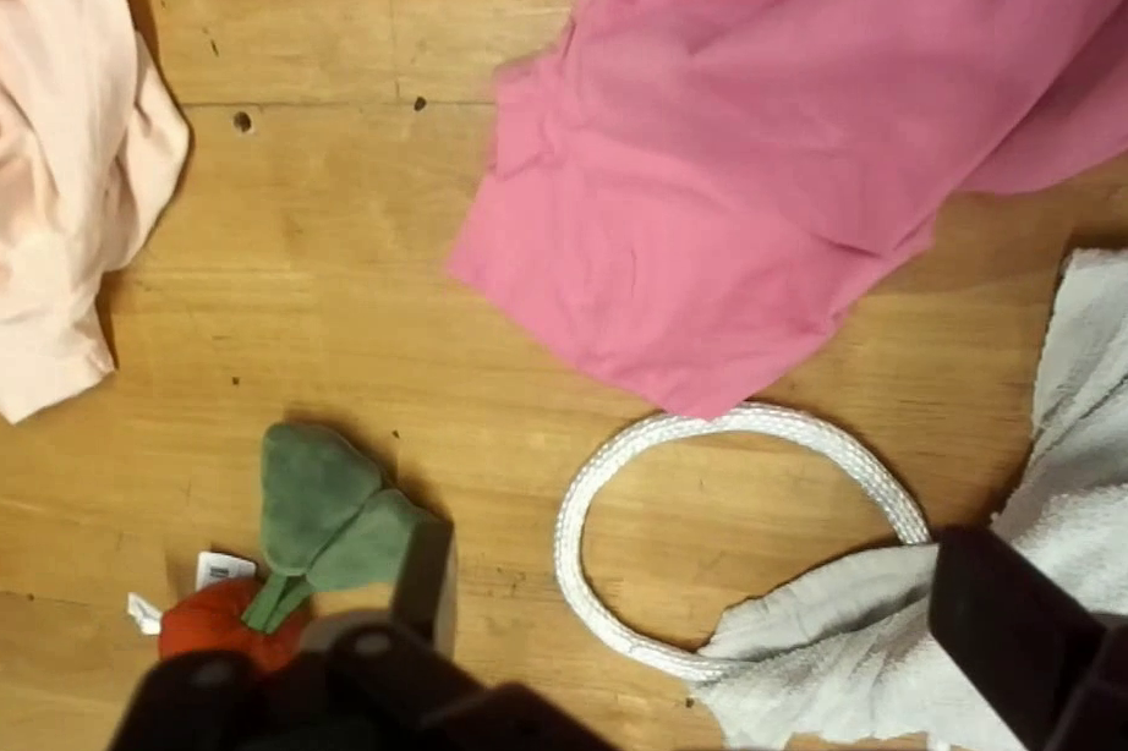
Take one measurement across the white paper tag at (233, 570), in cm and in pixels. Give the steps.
Actual span ≈ 3.7 cm
Edges: (196, 570), (256, 570)
Span in the image = 256 - 196 = 60 px
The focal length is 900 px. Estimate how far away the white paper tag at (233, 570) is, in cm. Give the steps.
Depth = focal length * actual span / span in the image = 900 * 3.7 / 60 = 55.5 cm
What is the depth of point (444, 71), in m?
0.39
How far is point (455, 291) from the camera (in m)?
0.43
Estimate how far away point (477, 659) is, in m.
0.51
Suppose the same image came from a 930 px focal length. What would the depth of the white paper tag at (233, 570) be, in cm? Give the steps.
Depth = focal length * actual span / span in the image = 930 * 3.7 / 60 = 57.4 cm
